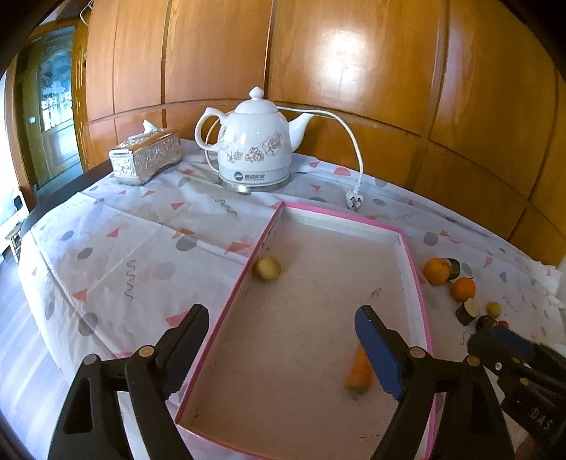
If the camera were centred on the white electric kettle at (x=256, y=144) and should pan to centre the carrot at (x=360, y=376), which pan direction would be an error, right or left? left
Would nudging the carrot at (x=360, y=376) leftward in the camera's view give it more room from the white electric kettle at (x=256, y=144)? no
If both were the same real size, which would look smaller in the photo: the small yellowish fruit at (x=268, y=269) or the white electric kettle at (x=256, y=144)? the white electric kettle
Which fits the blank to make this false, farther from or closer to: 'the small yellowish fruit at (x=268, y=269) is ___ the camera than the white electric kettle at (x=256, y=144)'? farther from
